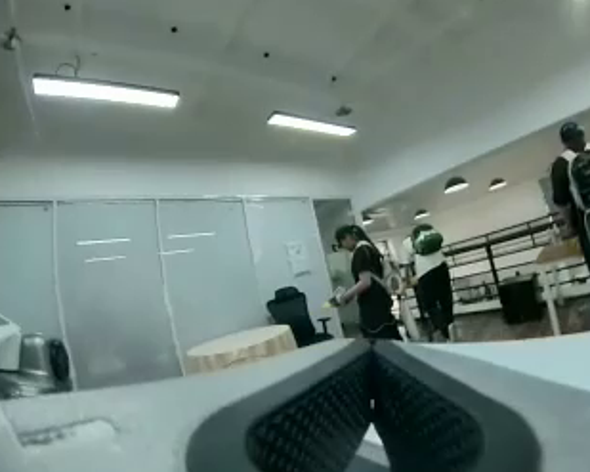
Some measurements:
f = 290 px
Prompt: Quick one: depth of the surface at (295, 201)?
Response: 4.33 m

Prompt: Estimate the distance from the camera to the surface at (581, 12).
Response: 1.65 m

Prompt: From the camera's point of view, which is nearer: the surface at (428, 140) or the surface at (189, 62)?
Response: The surface at (189, 62)

